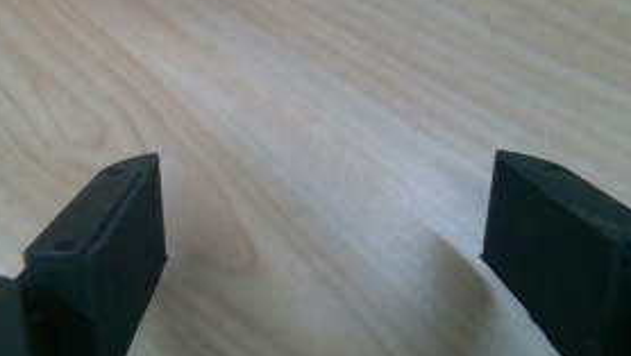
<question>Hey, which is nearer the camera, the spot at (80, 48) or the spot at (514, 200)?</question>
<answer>The spot at (514, 200)</answer>
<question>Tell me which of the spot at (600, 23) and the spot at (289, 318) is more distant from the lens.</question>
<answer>The spot at (600, 23)</answer>
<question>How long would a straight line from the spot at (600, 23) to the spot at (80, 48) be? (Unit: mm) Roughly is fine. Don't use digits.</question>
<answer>One hundred fifty-five millimetres</answer>
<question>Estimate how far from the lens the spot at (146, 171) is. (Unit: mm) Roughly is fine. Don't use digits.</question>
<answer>Eighty-two millimetres</answer>
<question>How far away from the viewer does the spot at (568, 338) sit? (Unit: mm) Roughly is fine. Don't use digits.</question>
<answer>Seventy-five millimetres</answer>
